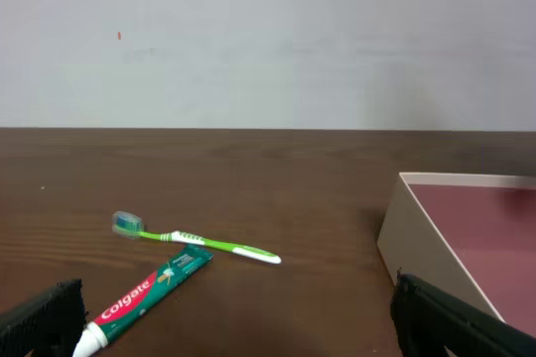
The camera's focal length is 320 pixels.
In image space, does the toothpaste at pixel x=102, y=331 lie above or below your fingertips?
below

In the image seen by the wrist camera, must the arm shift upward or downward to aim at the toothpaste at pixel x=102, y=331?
down

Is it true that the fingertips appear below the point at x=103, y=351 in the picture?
no

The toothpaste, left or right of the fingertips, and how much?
left: 9.9 cm

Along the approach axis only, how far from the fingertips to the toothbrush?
22.8 cm

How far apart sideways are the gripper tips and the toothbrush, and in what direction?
left: 11.6 cm

